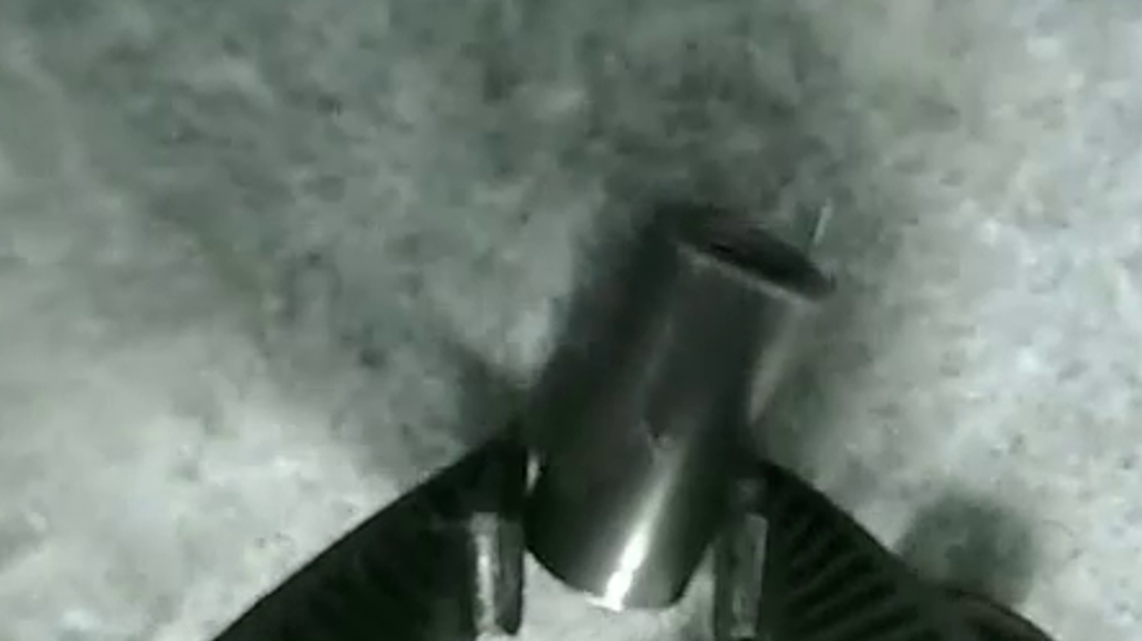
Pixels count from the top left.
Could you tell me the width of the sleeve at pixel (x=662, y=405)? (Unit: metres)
0.020 metres
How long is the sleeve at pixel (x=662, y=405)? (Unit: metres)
0.039 metres
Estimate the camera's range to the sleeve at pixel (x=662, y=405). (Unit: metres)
0.107 metres
